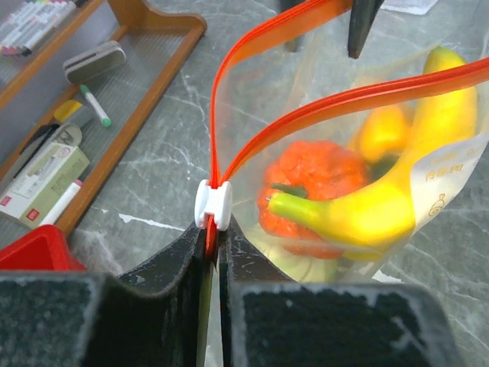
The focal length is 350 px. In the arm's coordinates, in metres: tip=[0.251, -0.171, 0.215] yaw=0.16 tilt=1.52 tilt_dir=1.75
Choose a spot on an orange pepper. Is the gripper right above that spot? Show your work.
Orange pepper: at (319, 171)
Going straight down, the gripper lands at: (285, 327)
Error right in the picture ≈ 0.048 m
Error up in the picture ≈ 0.056 m
Picture right, in the arm's axes = (cos(yaw), sin(yaw)) = (cos(0.16), sin(0.16)) = (0.987, 0.159)
Picture up, in the arm's axes = (-sin(yaw), cos(yaw)) = (-0.159, 0.987)
Move = error right · picture right + error up · picture up = 0.048 · (0.987, 0.159) + 0.056 · (-0.159, 0.987) = (0.038, 0.063) m
New position = tip + move = (0.251, -0.171) + (0.038, 0.063) = (0.289, -0.108) m
Distance to move = √(0.038² + 0.063²) = 0.074 m
Lined up (within 0.02 m)? 0.074 ≥ 0.02, so no
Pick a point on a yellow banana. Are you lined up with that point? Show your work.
Yellow banana: at (366, 219)
Going straight down, the gripper lands at: (285, 327)
Error right in the picture ≈ 0.066 m
Error up in the picture ≈ 0.013 m
Picture right, in the arm's axes = (cos(yaw), sin(yaw)) = (cos(0.16), sin(0.16)) = (0.987, 0.159)
Picture up, in the arm's axes = (-sin(yaw), cos(yaw)) = (-0.159, 0.987)
Move = error right · picture right + error up · picture up = 0.066 · (0.987, 0.159) + 0.013 · (-0.159, 0.987) = (0.063, 0.023) m
New position = tip + move = (0.251, -0.171) + (0.063, 0.023) = (0.314, -0.148) m
Distance to move = √(0.063² + 0.023²) = 0.067 m
Lined up (within 0.02 m)? 0.067 ≥ 0.02, so no
